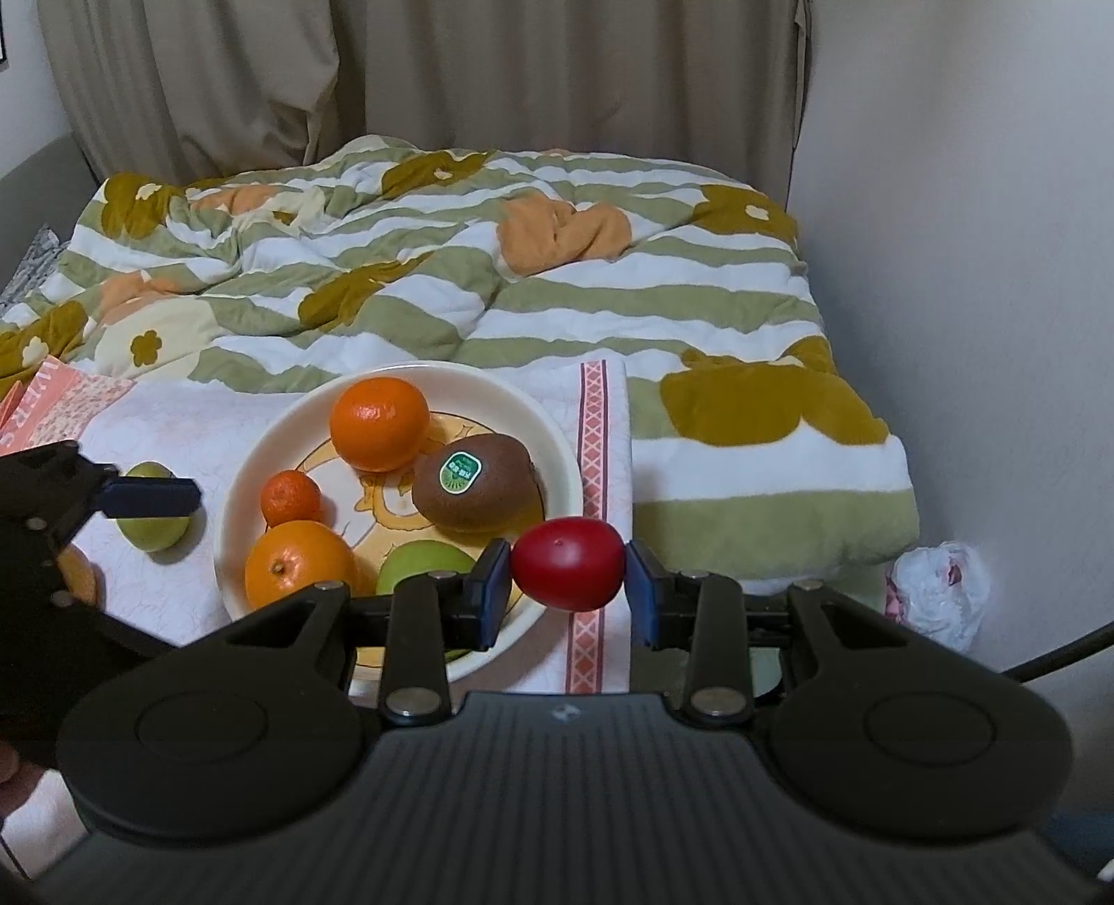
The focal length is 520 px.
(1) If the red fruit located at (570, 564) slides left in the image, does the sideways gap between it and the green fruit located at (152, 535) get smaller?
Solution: Yes.
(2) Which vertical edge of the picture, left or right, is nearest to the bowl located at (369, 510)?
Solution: Left.
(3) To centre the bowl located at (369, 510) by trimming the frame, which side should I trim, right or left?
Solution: Right.
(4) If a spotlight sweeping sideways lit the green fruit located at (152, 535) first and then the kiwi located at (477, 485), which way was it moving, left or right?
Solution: Right.
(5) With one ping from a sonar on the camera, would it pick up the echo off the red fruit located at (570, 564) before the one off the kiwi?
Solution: Yes.
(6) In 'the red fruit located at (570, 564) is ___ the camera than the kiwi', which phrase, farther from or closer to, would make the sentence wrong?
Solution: Farther from.
